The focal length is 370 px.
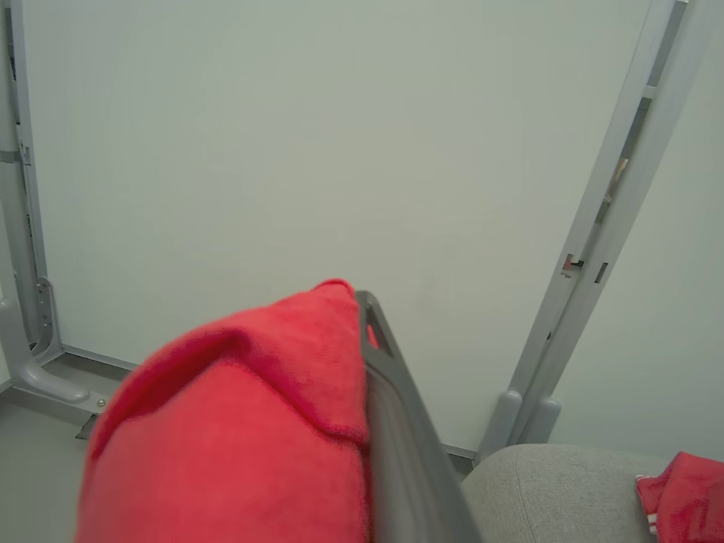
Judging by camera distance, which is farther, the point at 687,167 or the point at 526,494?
the point at 687,167

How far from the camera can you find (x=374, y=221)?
0.637 metres

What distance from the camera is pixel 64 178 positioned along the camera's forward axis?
673 mm

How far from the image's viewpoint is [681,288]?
23.64 inches

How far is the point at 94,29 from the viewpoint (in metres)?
0.598

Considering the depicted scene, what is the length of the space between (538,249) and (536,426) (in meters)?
0.314

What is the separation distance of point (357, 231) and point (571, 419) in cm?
50.8

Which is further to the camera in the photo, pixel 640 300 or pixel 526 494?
pixel 640 300

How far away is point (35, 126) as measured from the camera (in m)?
0.650

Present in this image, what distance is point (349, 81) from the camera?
23.05 inches

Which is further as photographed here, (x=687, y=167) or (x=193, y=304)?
(x=193, y=304)

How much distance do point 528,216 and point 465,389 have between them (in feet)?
1.053

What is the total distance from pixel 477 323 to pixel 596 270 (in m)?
0.198

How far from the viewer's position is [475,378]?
0.682m

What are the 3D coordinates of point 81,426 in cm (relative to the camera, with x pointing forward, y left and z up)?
(66.2, 54.3, -29.9)

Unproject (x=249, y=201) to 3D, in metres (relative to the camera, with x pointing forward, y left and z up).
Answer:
(0.652, 0.197, 0.121)

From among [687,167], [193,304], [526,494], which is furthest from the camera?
[193,304]

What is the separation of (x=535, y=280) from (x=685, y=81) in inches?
13.04

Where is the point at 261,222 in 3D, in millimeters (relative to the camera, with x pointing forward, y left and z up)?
(658, 178, 87)

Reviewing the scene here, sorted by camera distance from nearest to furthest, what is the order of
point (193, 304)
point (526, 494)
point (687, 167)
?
point (526, 494) < point (687, 167) < point (193, 304)

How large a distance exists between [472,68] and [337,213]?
0.287m

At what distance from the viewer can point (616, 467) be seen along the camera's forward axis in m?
0.388

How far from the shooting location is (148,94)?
619 millimetres
